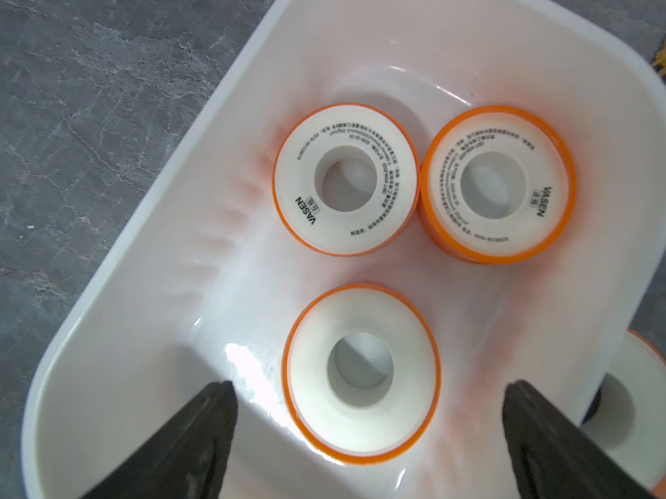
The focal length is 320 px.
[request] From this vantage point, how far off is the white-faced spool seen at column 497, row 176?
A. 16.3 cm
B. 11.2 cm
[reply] A
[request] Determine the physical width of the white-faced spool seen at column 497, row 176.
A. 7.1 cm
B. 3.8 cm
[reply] A
